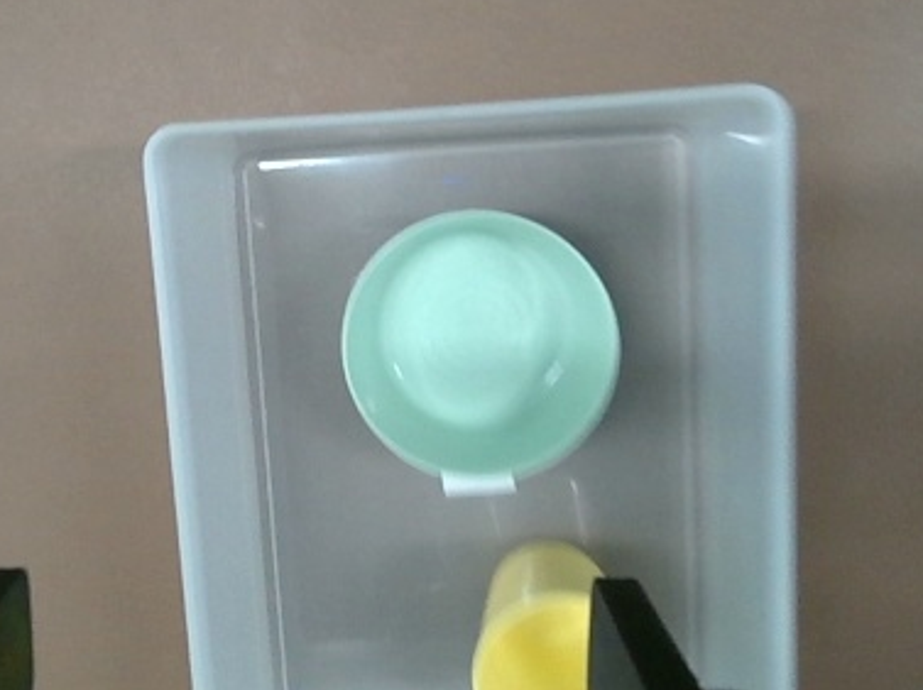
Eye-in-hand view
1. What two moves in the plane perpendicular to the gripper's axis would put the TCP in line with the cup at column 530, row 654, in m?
0.077 meters to the right; 0.122 meters down
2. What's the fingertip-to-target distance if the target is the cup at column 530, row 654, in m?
0.273 meters
